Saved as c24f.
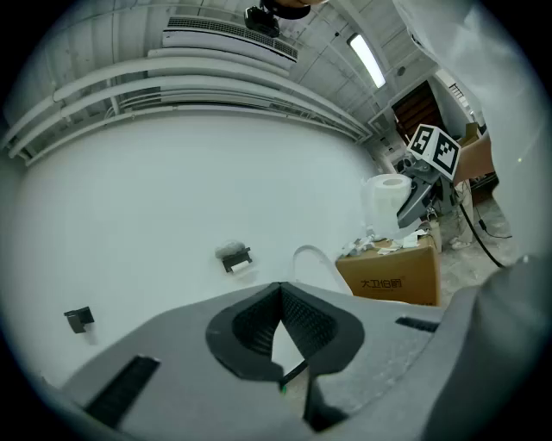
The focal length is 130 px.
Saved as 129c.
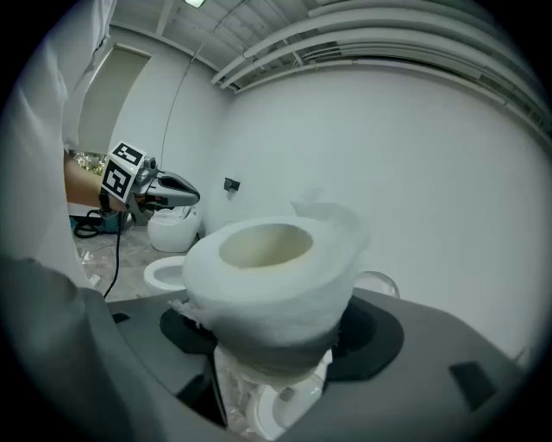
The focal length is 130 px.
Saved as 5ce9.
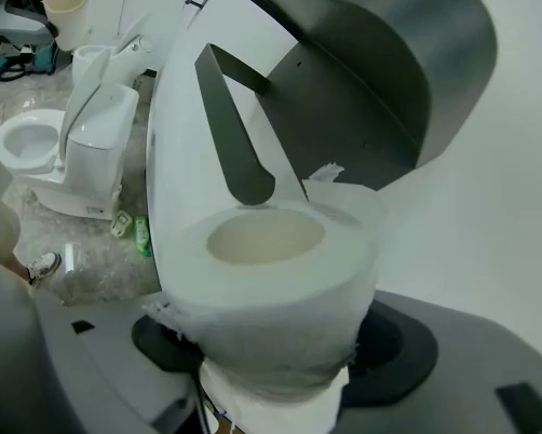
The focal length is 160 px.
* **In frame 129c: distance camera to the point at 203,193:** 1969 millimeters
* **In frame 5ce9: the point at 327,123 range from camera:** 110 millimeters
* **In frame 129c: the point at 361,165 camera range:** 679 millimeters
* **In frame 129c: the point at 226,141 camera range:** 1714 millimeters
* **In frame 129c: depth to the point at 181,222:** 1358 millimeters
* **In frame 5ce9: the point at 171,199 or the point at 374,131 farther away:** The point at 171,199
